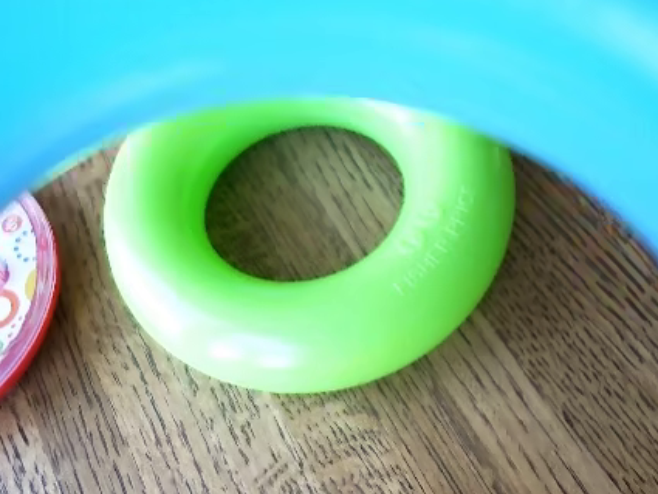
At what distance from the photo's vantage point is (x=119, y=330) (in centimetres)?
22.4

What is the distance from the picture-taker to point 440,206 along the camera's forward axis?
19.5cm

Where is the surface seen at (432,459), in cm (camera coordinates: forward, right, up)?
(18.9, 2.4, -4.9)

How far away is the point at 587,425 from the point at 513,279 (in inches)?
1.61

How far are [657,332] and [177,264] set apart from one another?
0.114 meters

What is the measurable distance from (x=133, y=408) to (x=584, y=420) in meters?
0.110

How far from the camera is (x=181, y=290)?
19.7cm

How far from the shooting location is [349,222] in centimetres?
22.9

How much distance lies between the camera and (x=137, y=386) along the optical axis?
21.4 centimetres

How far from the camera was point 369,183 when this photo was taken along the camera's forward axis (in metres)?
0.234

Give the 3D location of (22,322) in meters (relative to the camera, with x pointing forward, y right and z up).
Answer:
(0.214, -0.081, -0.020)

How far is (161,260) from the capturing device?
0.202 meters

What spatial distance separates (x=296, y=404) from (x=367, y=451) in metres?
0.022

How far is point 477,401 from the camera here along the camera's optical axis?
19.5 cm

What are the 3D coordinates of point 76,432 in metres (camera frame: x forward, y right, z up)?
(0.210, -0.065, -0.048)

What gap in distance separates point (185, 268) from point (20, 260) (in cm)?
5.4

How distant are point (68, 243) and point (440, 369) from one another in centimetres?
11.6

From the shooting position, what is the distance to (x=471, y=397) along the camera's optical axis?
0.196 metres
